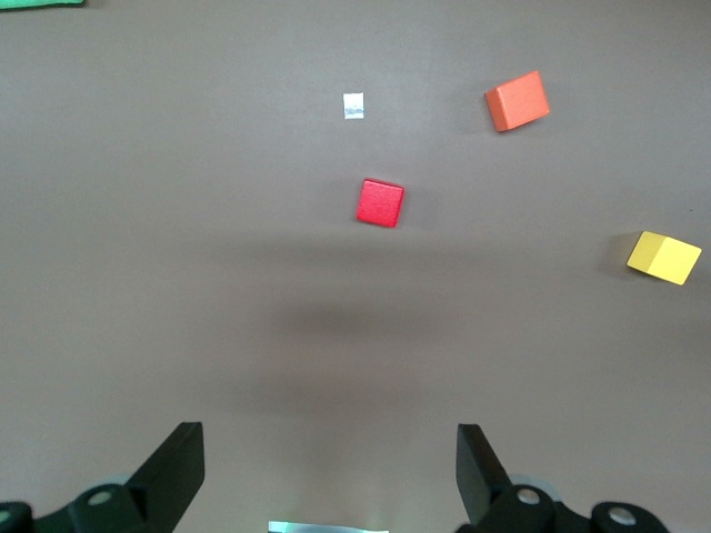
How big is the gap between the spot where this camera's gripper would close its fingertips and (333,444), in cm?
53.1

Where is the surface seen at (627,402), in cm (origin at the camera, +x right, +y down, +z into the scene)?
(39.3, 19.2, 62.6)

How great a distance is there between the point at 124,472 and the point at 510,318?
64.0 cm

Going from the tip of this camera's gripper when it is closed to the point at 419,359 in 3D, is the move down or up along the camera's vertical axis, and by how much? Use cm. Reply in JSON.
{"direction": "down", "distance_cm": 6.3}

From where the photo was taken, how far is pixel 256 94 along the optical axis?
20.79 inches

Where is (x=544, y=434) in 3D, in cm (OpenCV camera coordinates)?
(27.9, 24.5, 64.2)

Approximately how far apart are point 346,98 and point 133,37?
10.44 inches

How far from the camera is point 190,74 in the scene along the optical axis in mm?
524

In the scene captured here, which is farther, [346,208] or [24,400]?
[24,400]

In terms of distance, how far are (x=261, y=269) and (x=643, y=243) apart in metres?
0.503

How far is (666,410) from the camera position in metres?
0.627

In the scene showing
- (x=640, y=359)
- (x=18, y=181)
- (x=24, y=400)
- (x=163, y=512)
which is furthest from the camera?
(x=24, y=400)

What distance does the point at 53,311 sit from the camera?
0.609 meters

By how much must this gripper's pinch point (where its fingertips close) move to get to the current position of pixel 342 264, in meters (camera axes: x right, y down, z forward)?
(-0.012, -0.071, 0.418)

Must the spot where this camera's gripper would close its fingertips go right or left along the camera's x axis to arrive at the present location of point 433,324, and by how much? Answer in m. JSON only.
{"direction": "right", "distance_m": 0.115}

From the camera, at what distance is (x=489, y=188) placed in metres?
0.551

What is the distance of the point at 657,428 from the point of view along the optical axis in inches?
25.02

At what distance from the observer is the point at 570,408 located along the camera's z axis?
630 millimetres

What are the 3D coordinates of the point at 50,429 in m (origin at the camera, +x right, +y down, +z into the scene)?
(-0.477, 0.244, 0.660)

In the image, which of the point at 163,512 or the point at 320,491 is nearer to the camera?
the point at 163,512

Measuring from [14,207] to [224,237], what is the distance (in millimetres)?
284

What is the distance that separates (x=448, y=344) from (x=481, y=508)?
498mm

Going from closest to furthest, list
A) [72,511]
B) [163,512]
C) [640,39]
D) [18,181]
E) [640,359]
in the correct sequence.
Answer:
[72,511] < [163,512] < [640,39] < [18,181] < [640,359]

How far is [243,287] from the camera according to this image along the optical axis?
59.3cm

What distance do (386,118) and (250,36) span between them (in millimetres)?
189

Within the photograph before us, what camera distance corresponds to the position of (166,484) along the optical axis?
12.0cm
